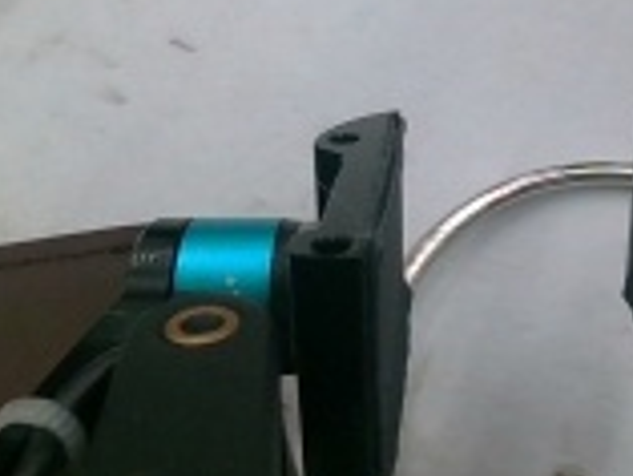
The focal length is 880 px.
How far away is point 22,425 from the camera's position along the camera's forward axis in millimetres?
71

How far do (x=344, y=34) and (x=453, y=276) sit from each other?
0.050 metres

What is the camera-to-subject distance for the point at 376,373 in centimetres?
7.7

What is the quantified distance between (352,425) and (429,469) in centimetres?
4.9

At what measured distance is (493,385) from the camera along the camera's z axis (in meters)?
0.128

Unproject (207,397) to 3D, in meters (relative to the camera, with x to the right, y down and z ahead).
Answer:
(-0.008, 0.011, 0.066)

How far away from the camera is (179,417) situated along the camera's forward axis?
6.4 centimetres

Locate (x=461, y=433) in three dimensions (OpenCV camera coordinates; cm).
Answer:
(2.1, 2.8, 12.5)

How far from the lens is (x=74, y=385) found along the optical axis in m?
0.076

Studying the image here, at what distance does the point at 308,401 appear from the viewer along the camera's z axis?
0.078 metres

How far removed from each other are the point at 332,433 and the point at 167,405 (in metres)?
0.019

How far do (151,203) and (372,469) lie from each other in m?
0.073

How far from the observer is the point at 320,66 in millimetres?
153

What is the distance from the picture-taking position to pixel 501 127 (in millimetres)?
148

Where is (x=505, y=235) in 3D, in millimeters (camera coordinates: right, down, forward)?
(31, 0, 139)

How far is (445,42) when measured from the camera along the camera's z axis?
156 mm

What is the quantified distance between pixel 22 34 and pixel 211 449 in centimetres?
11.6

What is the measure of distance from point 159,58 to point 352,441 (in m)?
0.095
